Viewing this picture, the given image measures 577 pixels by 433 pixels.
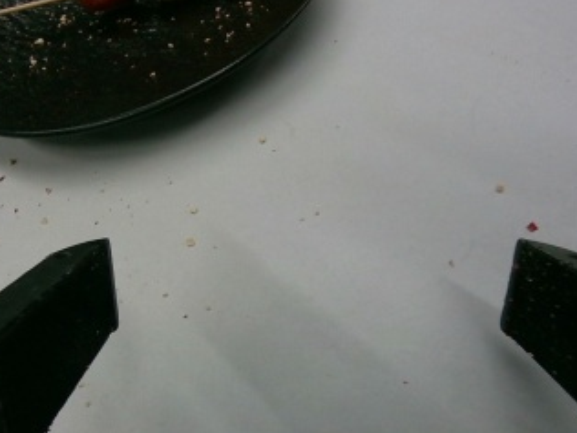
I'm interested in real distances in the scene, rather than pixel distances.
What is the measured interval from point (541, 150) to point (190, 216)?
0.12m

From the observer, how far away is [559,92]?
0.15 metres

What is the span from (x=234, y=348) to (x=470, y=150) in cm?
10.2

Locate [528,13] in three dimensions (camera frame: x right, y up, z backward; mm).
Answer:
(102, 86, -172)

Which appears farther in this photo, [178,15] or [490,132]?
[178,15]

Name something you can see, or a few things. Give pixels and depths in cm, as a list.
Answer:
- plate (112, 70): 18.5 cm

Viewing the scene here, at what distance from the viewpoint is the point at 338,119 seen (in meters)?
0.16

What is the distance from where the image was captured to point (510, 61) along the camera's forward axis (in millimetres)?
158

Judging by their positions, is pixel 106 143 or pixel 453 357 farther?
pixel 106 143

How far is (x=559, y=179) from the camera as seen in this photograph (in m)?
0.13

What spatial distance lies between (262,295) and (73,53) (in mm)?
170

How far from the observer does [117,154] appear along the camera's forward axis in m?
0.17

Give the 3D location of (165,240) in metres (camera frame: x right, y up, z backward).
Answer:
(-0.044, -0.008, -0.139)

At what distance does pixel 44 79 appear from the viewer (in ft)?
0.62

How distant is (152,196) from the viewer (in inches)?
5.96

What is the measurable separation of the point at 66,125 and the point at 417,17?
0.16 meters

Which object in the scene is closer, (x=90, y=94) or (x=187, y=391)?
(x=187, y=391)

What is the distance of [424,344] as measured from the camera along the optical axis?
10.7cm
